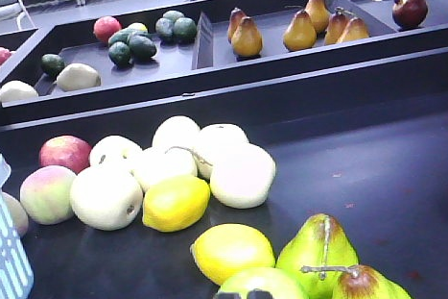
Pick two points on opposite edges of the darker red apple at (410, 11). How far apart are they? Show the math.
True size: about 7.9 cm
Opposite edges: (392, 11), (427, 11)
Size in pixels = 427 - 392 = 35 px
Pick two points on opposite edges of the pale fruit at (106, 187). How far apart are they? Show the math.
True size: about 8.3 cm
Opposite edges: (106, 163), (106, 230)
Size in pixels = 230 - 163 = 67 px
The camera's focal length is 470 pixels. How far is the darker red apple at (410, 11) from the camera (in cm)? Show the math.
Depth = focal length * true size / size in pixels = 470 * 7.9 / 35 = 106.1 cm
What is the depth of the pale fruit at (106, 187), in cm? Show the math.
Depth = focal length * true size / size in pixels = 470 * 8.3 / 67 = 58.2 cm
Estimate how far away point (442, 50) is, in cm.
79.2
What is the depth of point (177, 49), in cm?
131.9
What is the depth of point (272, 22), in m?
1.413
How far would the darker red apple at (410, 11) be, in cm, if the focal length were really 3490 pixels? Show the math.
Depth = focal length * true size / size in pixels = 3490 * 7.9 / 35 = 787.7 cm
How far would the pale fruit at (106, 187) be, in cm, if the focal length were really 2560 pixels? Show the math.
Depth = focal length * true size / size in pixels = 2560 * 8.3 / 67 = 317.1 cm
